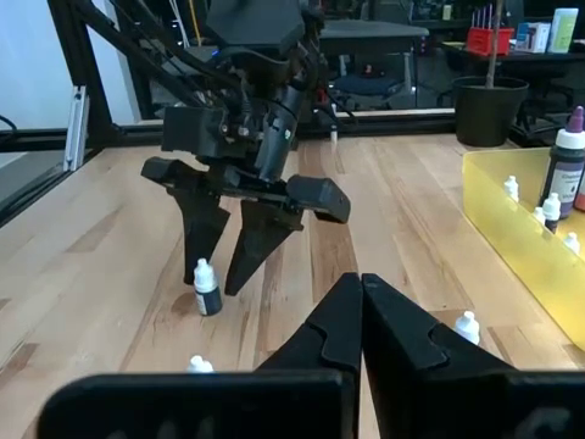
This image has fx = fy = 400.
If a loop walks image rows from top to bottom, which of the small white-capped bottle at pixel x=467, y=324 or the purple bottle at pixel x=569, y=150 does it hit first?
the purple bottle
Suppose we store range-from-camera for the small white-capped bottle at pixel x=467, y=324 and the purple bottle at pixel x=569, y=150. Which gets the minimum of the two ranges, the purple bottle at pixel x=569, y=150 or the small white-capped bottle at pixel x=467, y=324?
the small white-capped bottle
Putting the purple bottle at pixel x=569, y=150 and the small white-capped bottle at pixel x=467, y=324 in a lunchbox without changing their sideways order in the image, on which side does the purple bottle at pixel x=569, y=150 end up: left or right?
right
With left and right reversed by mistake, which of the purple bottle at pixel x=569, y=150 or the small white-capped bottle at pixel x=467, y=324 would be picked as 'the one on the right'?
the small white-capped bottle
